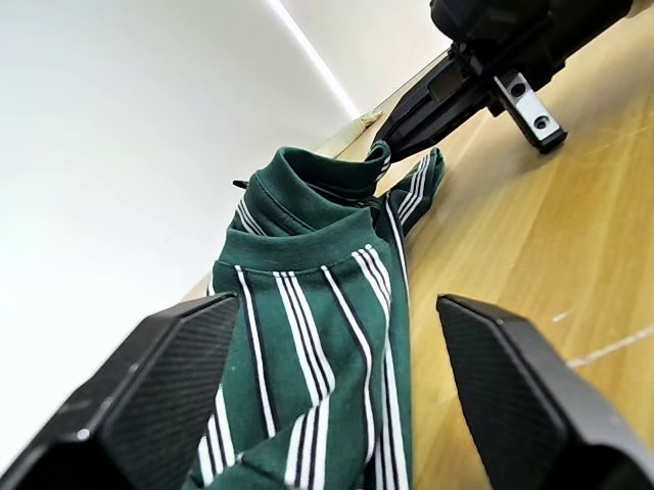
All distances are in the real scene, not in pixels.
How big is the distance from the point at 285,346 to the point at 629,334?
0.142m

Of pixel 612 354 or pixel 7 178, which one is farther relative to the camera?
pixel 7 178

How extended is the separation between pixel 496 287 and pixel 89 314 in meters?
0.667

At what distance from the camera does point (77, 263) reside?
1.815 feet

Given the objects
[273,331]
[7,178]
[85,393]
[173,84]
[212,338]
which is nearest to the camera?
[85,393]

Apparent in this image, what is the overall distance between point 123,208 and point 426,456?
684 mm

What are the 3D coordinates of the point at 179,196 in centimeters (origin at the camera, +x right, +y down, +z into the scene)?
(-33.0, -15.0, 67.3)

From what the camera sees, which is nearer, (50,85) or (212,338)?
(212,338)

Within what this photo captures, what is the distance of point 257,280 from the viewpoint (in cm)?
20.1

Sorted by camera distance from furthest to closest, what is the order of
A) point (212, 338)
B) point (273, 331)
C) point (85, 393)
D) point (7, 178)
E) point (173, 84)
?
point (173, 84) → point (7, 178) → point (273, 331) → point (212, 338) → point (85, 393)

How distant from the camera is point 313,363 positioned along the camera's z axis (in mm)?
158

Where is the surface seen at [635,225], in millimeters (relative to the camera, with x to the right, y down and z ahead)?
(122, -16, 123)

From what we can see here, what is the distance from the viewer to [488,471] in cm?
7.0

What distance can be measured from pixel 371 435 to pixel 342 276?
0.093 meters

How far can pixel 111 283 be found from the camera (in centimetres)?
58.7

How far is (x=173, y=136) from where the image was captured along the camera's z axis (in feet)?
2.210

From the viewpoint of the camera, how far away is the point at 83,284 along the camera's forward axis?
1.830 feet

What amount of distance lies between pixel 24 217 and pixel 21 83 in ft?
0.778

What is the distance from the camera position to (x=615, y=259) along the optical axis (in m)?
0.120

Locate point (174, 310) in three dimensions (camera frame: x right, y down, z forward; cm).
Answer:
(-3.7, 1.1, 7.4)

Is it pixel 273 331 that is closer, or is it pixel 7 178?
pixel 273 331

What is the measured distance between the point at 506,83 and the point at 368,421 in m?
0.216

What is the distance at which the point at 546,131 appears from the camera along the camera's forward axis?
0.619ft
